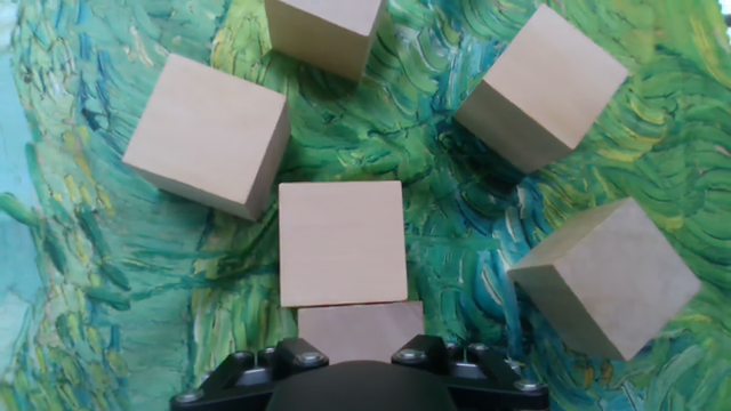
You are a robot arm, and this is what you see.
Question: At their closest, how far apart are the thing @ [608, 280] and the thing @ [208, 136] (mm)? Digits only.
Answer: 144

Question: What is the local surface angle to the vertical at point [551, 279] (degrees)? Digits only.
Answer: 0

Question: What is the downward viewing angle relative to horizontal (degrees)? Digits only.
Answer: 79

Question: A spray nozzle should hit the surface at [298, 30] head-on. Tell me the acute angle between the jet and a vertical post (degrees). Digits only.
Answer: 89

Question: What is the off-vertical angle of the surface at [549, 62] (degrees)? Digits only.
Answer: 89

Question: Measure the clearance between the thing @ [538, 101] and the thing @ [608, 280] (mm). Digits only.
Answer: 33

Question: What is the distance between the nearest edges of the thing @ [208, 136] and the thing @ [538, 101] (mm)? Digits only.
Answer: 101

